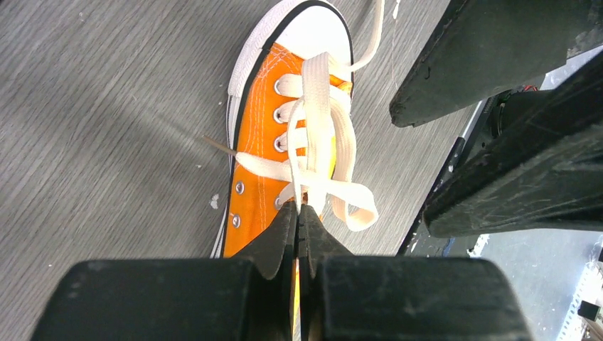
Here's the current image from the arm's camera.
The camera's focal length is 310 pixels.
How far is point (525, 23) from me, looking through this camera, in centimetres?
9.5 centimetres.
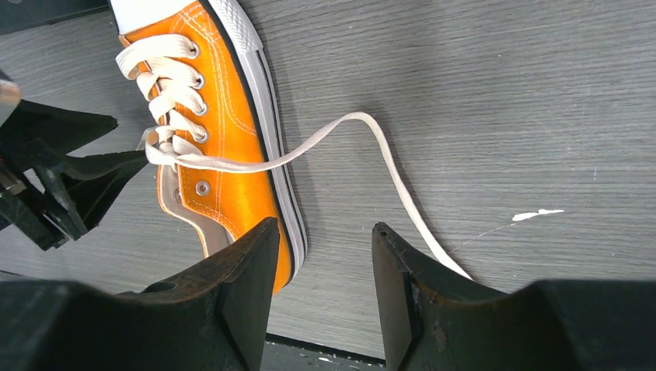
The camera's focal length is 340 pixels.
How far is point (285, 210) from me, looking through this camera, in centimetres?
24.2 centimetres.
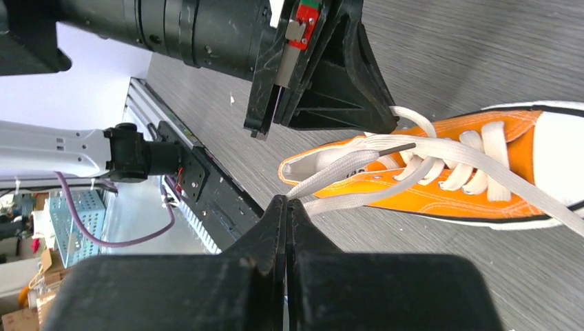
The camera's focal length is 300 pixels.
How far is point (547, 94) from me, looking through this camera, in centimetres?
21.6 centimetres.
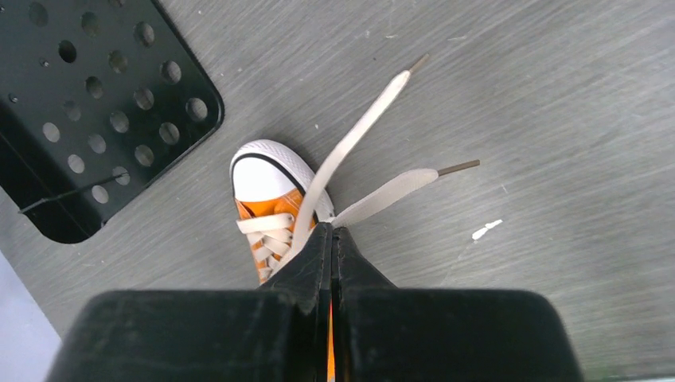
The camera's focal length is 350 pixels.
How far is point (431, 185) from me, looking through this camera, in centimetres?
28.1 centimetres.
